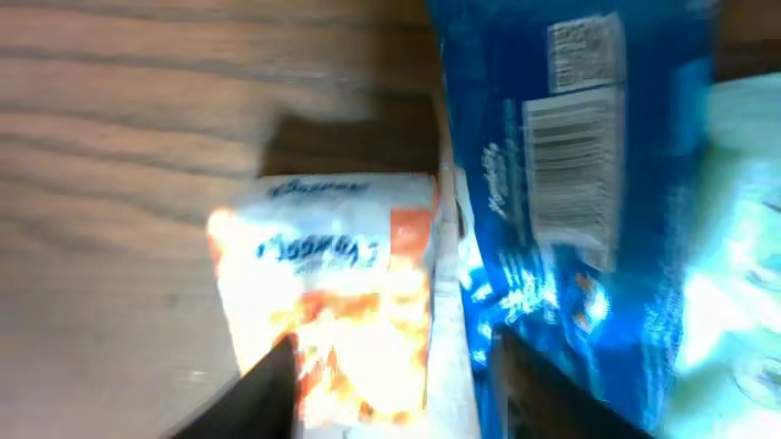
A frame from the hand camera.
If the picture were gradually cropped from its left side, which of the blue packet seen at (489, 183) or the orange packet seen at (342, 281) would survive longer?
the blue packet
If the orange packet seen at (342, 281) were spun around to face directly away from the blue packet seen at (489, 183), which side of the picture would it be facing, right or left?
left
